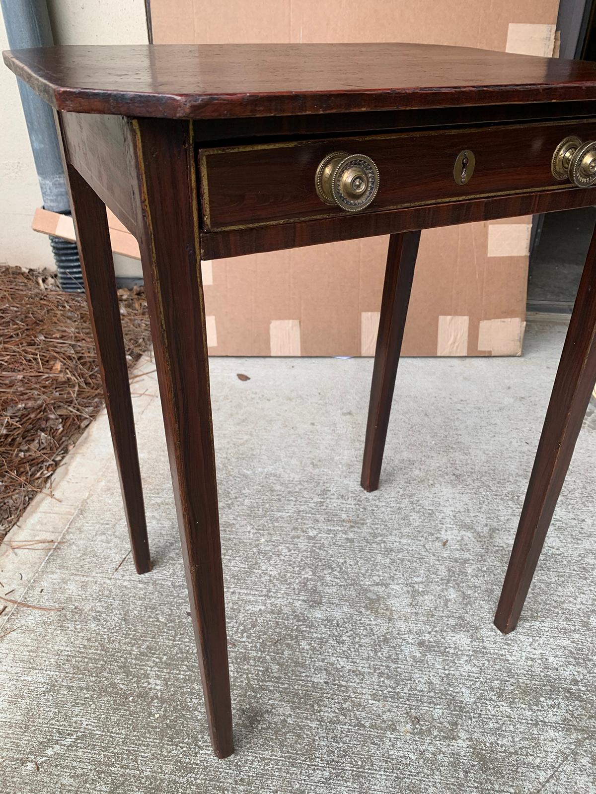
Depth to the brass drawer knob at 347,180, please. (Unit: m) 0.675 metres or so.
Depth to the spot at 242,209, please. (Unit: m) 0.658 metres or so.
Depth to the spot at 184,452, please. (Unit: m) 0.718 metres or so.
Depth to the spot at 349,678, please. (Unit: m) 1.006 metres or so.
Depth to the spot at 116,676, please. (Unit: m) 1.001 metres or so.
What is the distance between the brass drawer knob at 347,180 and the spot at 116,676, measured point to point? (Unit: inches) I'd say 25.1 inches.
